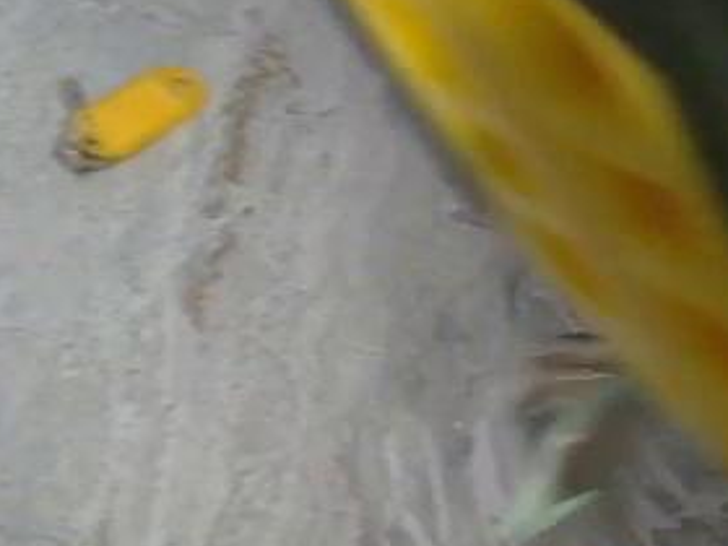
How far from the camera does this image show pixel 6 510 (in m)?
0.230

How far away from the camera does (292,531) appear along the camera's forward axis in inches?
9.47

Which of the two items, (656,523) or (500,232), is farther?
(500,232)

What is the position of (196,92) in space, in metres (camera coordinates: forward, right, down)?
(0.325, -0.054, -0.058)

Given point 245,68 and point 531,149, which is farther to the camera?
point 245,68

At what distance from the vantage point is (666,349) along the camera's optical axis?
2.62 inches

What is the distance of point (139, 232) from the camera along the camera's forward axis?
0.941 ft

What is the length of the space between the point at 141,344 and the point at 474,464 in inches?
3.60

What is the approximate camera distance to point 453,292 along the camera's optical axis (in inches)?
11.56

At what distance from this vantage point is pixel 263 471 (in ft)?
0.816

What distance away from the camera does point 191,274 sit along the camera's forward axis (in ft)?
0.922

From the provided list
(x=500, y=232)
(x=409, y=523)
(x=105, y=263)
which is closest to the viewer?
(x=409, y=523)

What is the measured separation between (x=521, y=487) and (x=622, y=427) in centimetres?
3.6

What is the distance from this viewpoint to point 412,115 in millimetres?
336

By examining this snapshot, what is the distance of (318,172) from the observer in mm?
314

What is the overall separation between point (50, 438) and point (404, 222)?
4.80 inches

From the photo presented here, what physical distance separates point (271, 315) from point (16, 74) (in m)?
0.118

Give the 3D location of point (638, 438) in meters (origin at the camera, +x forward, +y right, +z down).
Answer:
(0.275, 0.074, 0.045)

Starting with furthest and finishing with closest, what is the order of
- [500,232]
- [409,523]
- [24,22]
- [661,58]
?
[24,22] → [500,232] → [409,523] → [661,58]

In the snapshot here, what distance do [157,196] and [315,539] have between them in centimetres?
11.3

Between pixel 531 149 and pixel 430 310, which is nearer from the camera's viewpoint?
pixel 531 149

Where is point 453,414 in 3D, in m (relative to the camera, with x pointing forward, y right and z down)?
(0.269, 0.024, 0.037)
